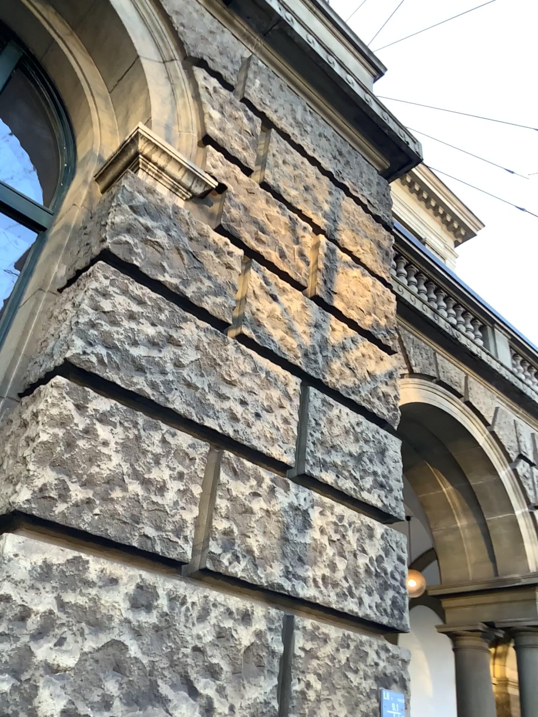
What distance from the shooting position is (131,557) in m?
1.89

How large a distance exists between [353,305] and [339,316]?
19 centimetres

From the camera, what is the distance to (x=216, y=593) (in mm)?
2016

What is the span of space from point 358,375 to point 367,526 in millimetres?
795

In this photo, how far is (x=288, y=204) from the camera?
330cm

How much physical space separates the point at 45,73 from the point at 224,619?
9.39ft

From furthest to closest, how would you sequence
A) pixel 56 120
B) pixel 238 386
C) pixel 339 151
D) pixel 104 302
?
pixel 339 151 > pixel 56 120 > pixel 238 386 > pixel 104 302

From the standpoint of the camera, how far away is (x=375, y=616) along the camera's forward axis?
8.46 ft

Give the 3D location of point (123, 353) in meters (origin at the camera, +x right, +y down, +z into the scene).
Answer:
(-0.52, 0.01, 2.13)

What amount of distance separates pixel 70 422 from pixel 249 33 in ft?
9.45

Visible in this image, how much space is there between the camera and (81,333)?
2.09m

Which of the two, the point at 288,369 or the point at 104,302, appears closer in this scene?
the point at 104,302

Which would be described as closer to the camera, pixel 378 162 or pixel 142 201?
pixel 142 201

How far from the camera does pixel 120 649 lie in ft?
5.66

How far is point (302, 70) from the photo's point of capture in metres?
3.96

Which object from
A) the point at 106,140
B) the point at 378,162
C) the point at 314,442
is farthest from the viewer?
the point at 378,162

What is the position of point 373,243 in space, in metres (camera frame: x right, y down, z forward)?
(0.67, -0.69, 3.83)

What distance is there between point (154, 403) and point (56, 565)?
2.12ft

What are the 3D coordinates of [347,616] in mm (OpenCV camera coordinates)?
(330, 1100, 2469)

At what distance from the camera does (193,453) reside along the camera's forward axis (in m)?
2.19

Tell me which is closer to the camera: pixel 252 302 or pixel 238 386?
pixel 238 386

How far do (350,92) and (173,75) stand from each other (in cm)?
153

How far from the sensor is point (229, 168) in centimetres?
306
